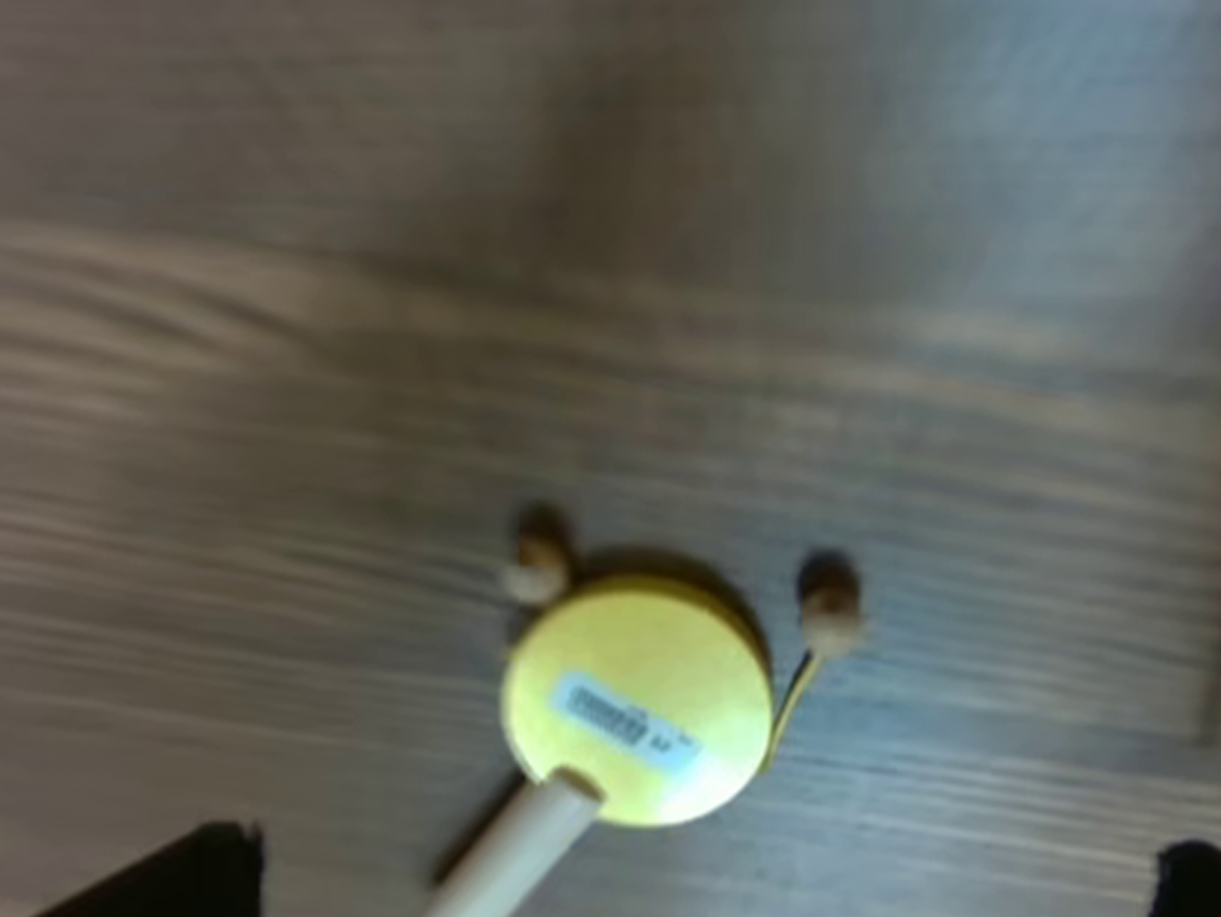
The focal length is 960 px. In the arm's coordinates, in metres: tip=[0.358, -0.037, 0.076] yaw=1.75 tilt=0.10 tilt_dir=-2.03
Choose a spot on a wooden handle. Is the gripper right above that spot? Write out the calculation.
Wooden handle: at (547, 815)
Spot straight below the gripper: (746, 546)
Offset right in the picture ≈ -0.036 m
Offset up in the picture ≈ -0.052 m
Picture right, in the arm's axes = (cos(yaw), sin(yaw)) = (cos(1.75), sin(1.75)) = (-0.178, 0.984)
Picture up, in the arm's axes = (-sin(yaw), cos(yaw)) = (-0.984, -0.178)
Move = offset right × picture right + offset up × picture up = -0.036 × (-0.178, 0.984) + (-0.052) × (-0.984, -0.178) = (0.058, -0.026) m
New position = tip + move = (0.358, -0.037) + (0.058, -0.026) = (0.416, -0.063) m
Length of the move = √(0.058² + (-0.026)²) = 0.064 m
Lined up (within 0.02 m)? 0.064 ≥ 0.02, so no
